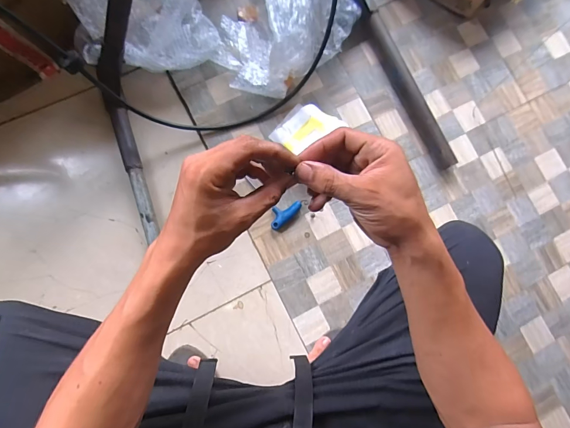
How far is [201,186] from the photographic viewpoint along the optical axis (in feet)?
0.857

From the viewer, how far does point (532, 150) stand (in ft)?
2.792

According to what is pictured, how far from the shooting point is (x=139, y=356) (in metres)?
0.301

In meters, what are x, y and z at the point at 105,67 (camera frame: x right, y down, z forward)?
(-0.382, -0.311, 0.710)

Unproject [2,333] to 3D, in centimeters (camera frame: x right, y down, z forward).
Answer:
(-32.8, 13.8, 38.7)

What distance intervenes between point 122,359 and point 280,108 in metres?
0.658

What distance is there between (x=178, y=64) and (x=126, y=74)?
0.446ft

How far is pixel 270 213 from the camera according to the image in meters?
0.779

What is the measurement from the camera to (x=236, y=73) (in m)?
0.758

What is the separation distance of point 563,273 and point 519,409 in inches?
26.79

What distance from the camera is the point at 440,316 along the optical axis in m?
0.319

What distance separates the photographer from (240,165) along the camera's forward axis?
0.269 meters

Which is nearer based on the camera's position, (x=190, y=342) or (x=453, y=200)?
(x=190, y=342)

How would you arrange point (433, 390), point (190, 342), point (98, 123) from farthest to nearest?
point (98, 123) → point (190, 342) → point (433, 390)

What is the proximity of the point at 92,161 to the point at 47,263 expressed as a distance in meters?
0.246

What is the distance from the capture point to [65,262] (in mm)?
737

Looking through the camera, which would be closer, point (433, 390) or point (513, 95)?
point (433, 390)

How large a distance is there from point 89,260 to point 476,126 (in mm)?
981

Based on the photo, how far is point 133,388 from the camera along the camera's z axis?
11.93 inches

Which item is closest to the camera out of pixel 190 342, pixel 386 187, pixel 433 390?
pixel 386 187

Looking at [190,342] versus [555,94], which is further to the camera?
[555,94]

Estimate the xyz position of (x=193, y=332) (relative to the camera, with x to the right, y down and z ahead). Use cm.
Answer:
(-20.1, 26.0, 73.0)

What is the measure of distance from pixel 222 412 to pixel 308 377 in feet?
0.393
